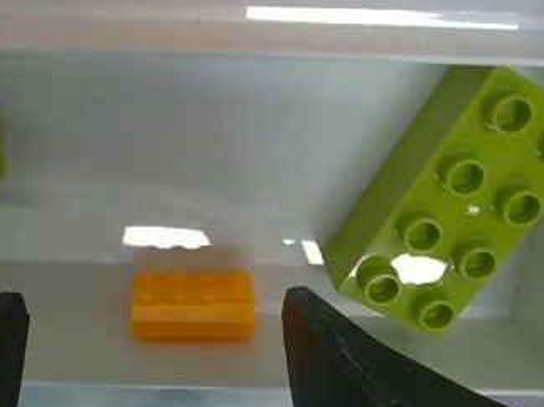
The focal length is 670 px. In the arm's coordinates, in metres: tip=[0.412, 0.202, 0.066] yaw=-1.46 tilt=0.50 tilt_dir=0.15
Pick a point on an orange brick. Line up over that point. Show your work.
Orange brick: pixel (191, 303)
Spot straight below the gripper: (159, 244)
Gap right in the picture ≈ 0.009 m
Gap up in the picture ≈ -0.011 m
Picture right, in the arm's axes = (cos(yaw), sin(yaw)) = (cos(-1.46), sin(-1.46)) = (0.111, -0.994)
Picture up, in the arm's axes = (-sin(yaw), cos(yaw)) = (0.994, 0.111)
Move = gap right * picture right + gap up * picture up = 0.009 * (0.111, -0.994) + (-0.011) * (0.994, 0.111) = (-0.010, -0.010) m
Goal = tip + move = (0.412, 0.202) + (-0.010, -0.010) = (0.402, 0.192) m
Distance to move = sqrt((-0.010)^2 + (-0.010)^2) = 0.014 m
Lined up to begin with (within 0.02 m)? 0.014 < 0.02, so yes
